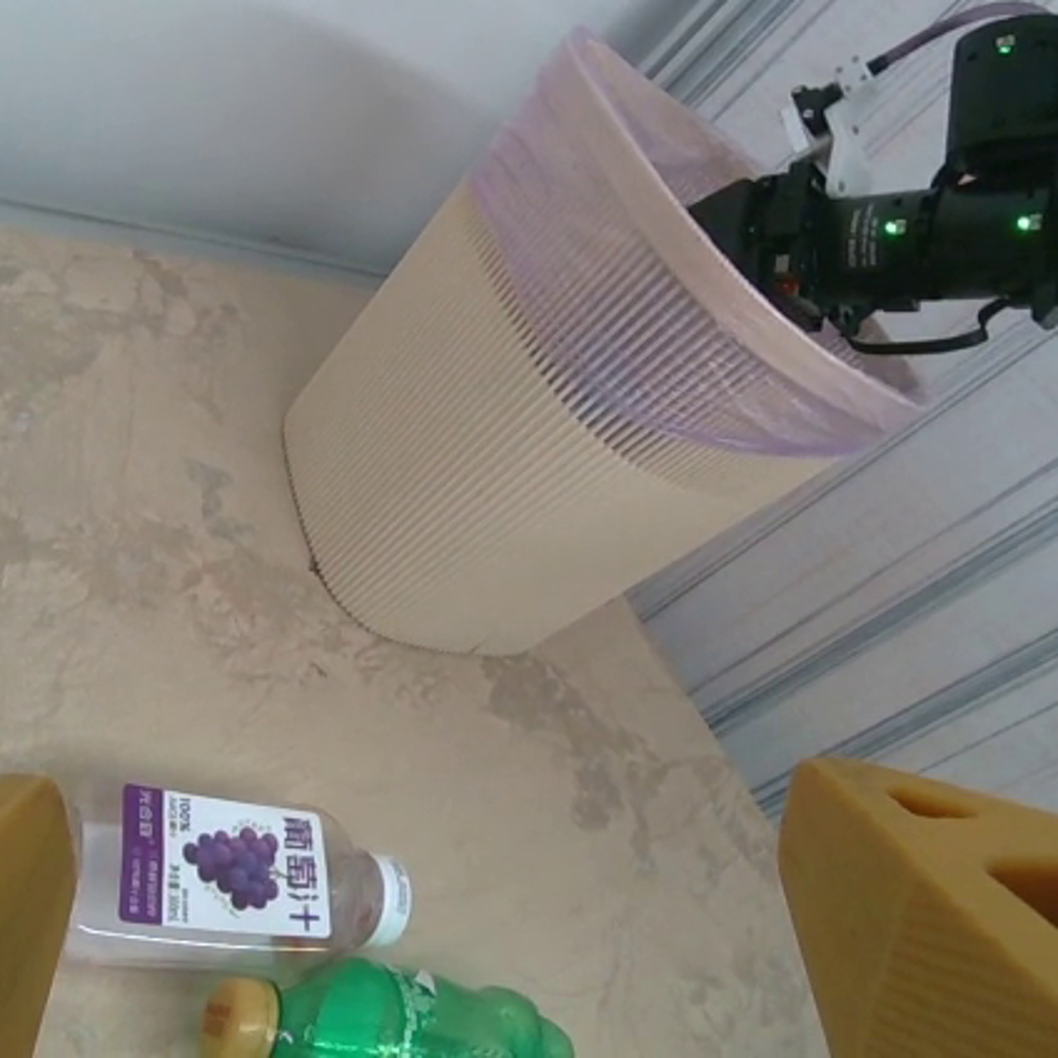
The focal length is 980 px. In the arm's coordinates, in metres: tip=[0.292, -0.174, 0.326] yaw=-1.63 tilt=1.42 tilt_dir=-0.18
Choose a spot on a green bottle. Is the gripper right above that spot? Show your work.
Green bottle: pixel (360, 1009)
Going straight down, the gripper lands: below the picture
Gap right in the picture ≈ 0.171 m
Gap up in the picture ≈ 0.109 m
Picture right, in the arm's axes = (cos(yaw), sin(yaw)) = (cos(-1.63), sin(-1.63)) = (-0.059, -0.998)
Picture up, in the arm's axes = (-sin(yaw), cos(yaw)) = (0.998, -0.059)
Move = gap right × picture right + gap up × picture up = 0.171 × (-0.059, -0.998) + 0.109 × (0.998, -0.059) = (0.099, -0.177) m
Goal = tip + move = (0.292, -0.174) + (0.099, -0.177) = (0.391, -0.351) m
Length of the move = √(0.099² + (-0.177)²) = 0.203 m
Lined up (within 0.02 m)? 0.203 ≥ 0.02, so no
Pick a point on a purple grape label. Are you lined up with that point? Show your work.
Purple grape label: pixel (145, 802)
Going straight down, the gripper lands: below the picture
Gap right in the picture ≈ 0.072 m
Gap up in the picture ≈ 0.163 m
Picture right, in the arm's axes = (cos(yaw), sin(yaw)) = (cos(-1.63), sin(-1.63)) = (-0.059, -0.998)
Picture up, in the arm's axes = (-sin(yaw), cos(yaw)) = (0.998, -0.059)
Move = gap right × picture right + gap up × picture up = 0.072 × (-0.059, -0.998) + 0.163 × (0.998, -0.059) = (0.158, -0.081) m
Goal = tip + move = (0.292, -0.174) + (0.158, -0.081) = (0.450, -0.255) m
Length of the move = √(0.158² + (-0.081)²) = 0.178 m
Lined up (within 0.02 m)? 0.178 ≥ 0.02, so no
